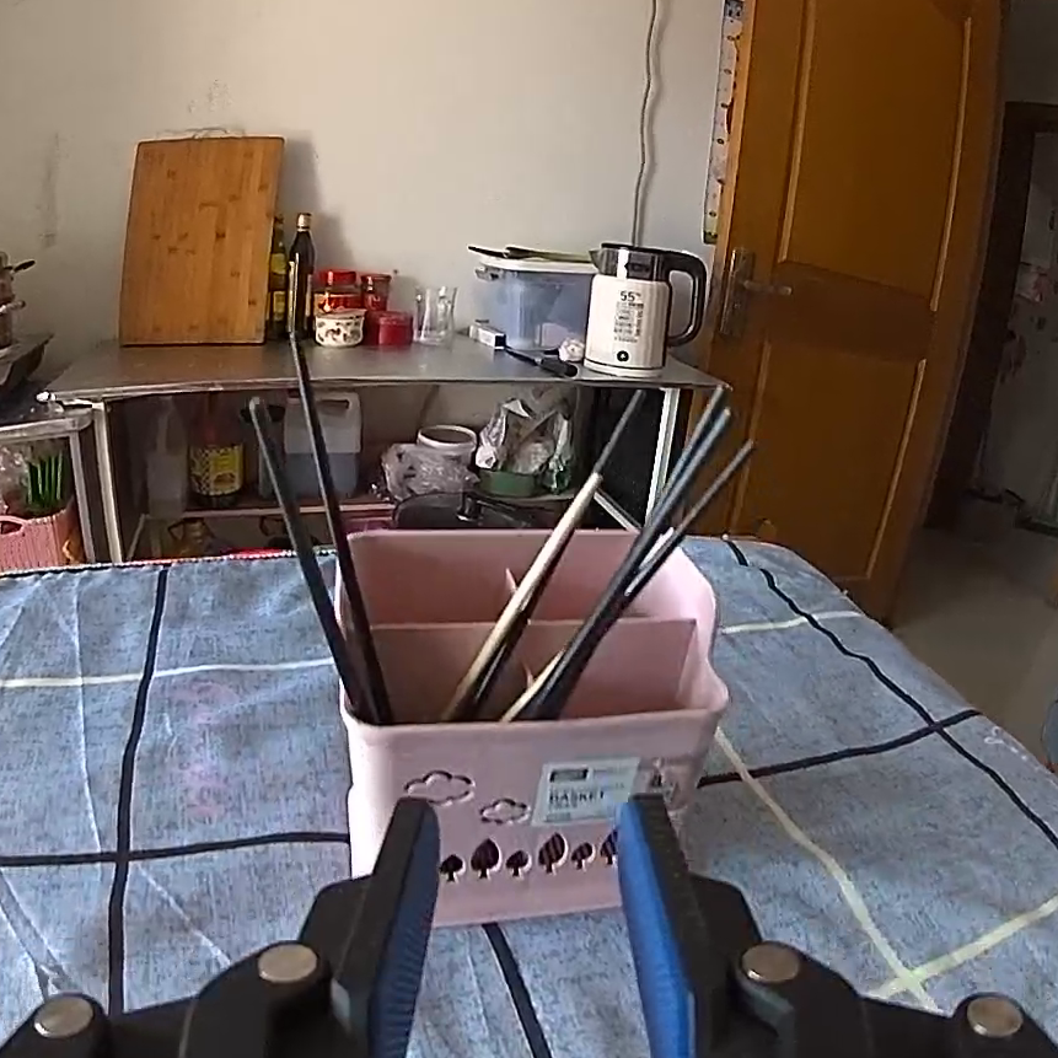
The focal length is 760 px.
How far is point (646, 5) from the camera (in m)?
1.281
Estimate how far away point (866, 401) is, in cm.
159.3
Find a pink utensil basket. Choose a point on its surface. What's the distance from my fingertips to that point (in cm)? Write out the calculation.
Where the fingertips would meet: pixel (522, 822), depth ≈ 13.1 cm
Pink utensil basket: pixel (524, 798), depth ≈ 28.1 cm
Forward = object depth - fingertip depth = 28.1 - 13.1 = 15.0 cm
Right of the fingertips ≈ 0.0 cm
Down from the fingertips ≈ 3.0 cm
Distance = sqrt(forward^2 + right^2 + down^2) = sqrt(15.0^2 + 0.0^2 + 3.0^2) = 15.3 cm
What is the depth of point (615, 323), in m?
1.236
